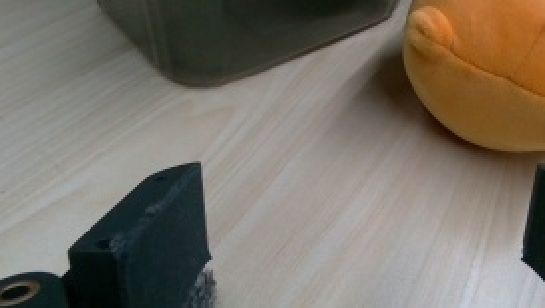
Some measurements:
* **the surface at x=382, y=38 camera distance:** 0.313m.
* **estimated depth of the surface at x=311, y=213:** 0.207m.
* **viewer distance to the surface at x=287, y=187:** 0.217m.
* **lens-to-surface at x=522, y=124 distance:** 0.195m.
